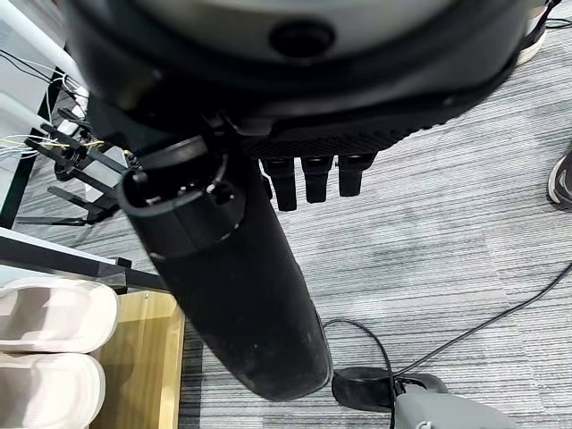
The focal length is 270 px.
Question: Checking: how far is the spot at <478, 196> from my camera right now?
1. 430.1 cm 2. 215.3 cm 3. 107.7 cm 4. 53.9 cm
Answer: 4.

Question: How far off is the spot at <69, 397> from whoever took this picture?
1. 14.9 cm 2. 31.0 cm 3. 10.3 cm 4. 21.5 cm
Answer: 2.

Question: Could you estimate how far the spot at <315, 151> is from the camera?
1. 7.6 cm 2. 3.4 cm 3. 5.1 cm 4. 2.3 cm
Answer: 1.

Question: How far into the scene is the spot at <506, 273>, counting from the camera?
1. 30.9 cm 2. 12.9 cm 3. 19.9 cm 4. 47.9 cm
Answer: 4.

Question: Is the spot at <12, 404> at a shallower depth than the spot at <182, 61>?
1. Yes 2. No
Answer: 2.

